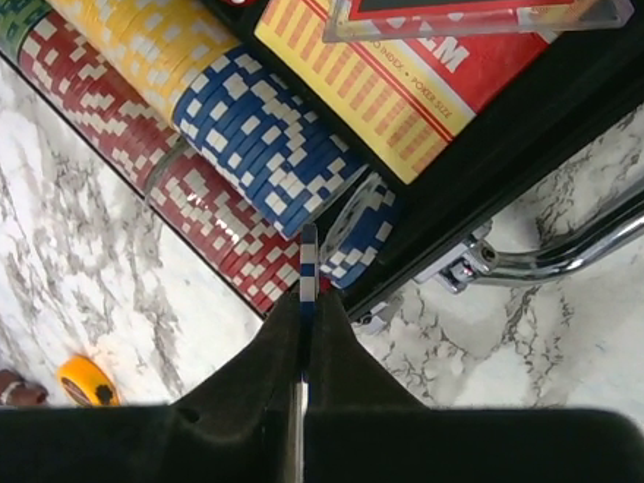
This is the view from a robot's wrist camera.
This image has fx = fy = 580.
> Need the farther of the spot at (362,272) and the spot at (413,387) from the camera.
spot at (413,387)
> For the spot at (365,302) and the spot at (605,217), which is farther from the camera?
spot at (365,302)
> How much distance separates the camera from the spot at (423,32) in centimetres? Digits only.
13.3
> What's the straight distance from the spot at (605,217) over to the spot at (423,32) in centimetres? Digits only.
8.0
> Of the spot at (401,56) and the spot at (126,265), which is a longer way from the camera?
spot at (126,265)
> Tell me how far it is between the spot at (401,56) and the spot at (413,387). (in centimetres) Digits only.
16.9
